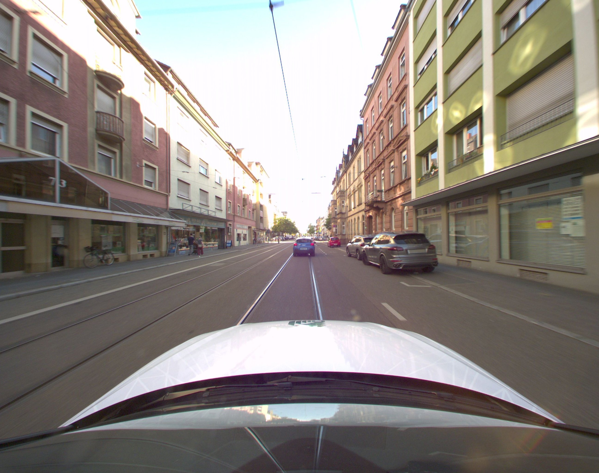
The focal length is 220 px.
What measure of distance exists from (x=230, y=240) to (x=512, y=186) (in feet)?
94.3

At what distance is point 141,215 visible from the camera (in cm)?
1300

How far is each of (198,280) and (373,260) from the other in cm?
739

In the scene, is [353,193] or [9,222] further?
[353,193]

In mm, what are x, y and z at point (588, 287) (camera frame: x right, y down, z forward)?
(6979, 1270, 5502)

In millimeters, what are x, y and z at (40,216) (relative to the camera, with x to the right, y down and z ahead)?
(-11197, -801, 9518)

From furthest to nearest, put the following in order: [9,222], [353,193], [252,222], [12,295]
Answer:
[252,222], [353,193], [9,222], [12,295]

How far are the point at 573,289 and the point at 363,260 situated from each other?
24.6 feet

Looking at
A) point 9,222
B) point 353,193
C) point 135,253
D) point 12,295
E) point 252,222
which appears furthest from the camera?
point 252,222

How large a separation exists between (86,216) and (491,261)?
16.6 metres

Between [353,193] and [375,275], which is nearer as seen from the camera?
[375,275]

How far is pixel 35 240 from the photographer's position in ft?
31.1

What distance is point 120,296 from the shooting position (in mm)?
5953

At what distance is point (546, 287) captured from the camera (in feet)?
19.7

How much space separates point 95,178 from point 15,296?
25.6 ft

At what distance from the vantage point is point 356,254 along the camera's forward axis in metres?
14.9

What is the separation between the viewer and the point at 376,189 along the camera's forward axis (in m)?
21.9

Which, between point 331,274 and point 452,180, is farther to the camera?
point 452,180

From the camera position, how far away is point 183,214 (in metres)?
20.0

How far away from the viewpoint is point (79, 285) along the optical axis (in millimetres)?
7757

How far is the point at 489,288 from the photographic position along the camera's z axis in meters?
6.18

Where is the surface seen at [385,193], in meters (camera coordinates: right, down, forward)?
(7.13, -3.56, 19.46)

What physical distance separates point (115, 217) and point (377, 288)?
12.8 meters
